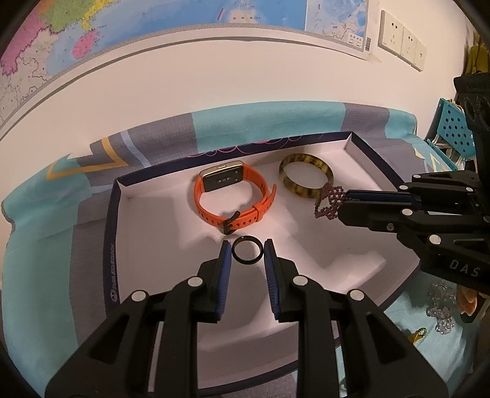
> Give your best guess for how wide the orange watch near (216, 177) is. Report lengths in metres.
0.067
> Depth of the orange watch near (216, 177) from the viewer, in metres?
0.171
